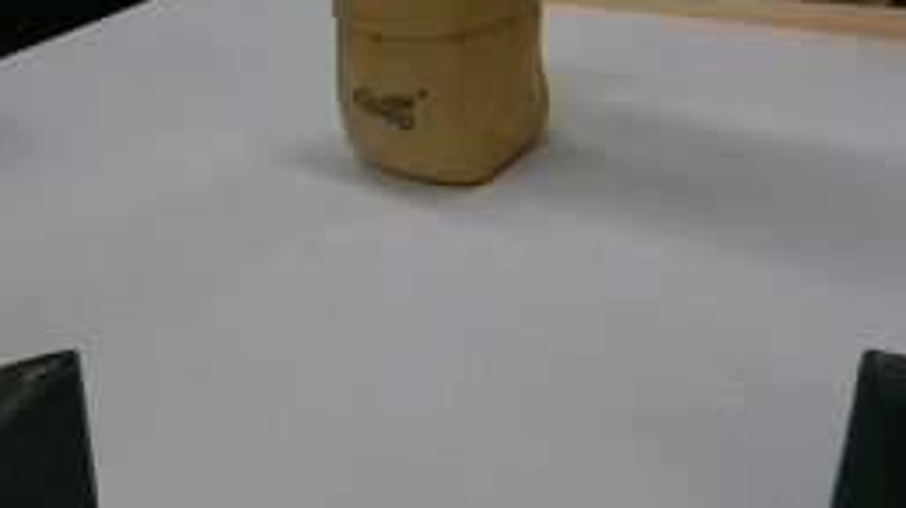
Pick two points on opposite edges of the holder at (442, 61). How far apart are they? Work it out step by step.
Physical span ≈ 7.6 cm
Edges: (337, 70), (539, 47)
Apparent span = sqrt((539 - 337)^2 + (70 - 47)^2) = 203 px
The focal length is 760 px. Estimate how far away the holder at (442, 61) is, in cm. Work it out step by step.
Distance from the camera = focal length * physical span / apparent span = 760 * 7.6 / 203 = 28.5 cm
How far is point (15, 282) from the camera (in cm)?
30.0
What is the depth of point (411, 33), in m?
0.257
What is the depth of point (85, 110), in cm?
44.7
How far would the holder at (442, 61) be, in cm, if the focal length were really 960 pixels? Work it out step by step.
Distance from the camera = focal length * physical span / apparent span = 960 * 7.6 / 203 = 35.9 cm
